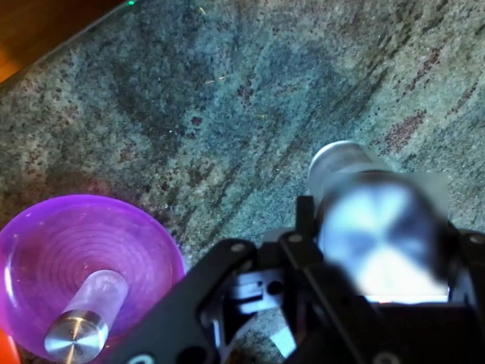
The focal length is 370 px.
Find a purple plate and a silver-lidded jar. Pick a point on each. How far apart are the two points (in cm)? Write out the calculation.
Purple plate: at (86, 234), depth ≈ 37.7 cm
Silver-lidded jar: at (86, 317), depth ≈ 31.0 cm
Offset in the image plane ≈ 7.0 cm
Depth offset = 37.7 - 31.0 = 6.7 cm
Distance = √(offset in the image plane² + depth offset²) = √(7.0² + 6.7²) = 9.7 cm
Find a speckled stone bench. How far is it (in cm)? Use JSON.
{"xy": [248, 103], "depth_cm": 38.0}
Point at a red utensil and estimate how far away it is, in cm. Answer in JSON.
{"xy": [3, 344], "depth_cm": 38.6}
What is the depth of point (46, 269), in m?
0.378
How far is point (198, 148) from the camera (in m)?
0.382
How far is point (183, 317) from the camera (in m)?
0.088
